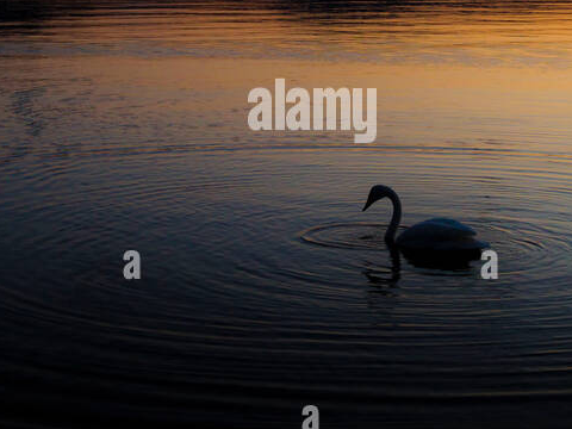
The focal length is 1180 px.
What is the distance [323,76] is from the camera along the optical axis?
34.7 metres

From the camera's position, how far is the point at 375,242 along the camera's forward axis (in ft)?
53.4

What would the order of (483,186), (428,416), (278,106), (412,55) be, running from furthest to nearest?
(412,55) → (278,106) → (483,186) → (428,416)

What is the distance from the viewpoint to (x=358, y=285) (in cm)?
1427

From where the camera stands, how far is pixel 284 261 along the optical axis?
49.7 ft

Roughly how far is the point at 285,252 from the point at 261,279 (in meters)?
1.29

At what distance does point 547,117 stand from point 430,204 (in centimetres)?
943

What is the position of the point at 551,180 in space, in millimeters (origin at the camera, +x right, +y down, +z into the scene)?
(4575, -586, 20177)

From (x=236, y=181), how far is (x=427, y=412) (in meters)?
9.96

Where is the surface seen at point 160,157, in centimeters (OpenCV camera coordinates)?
(-236, -107, 2213)

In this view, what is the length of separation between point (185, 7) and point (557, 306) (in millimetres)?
55738

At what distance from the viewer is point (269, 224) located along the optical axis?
55.9 ft

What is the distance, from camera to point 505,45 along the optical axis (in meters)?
44.0

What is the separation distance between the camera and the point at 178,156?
2228 centimetres

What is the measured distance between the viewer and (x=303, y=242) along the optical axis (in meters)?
16.1

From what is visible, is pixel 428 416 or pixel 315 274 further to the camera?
pixel 315 274

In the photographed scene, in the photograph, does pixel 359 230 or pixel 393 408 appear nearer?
pixel 393 408

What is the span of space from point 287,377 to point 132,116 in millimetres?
16463

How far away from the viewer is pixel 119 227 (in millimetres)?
16907

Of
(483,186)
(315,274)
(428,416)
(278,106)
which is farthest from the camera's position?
(278,106)

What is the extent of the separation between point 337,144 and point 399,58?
54.7 ft

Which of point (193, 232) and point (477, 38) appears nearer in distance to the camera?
point (193, 232)

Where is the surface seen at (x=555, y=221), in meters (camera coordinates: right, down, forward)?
(4.00, 0.10, 17.36)
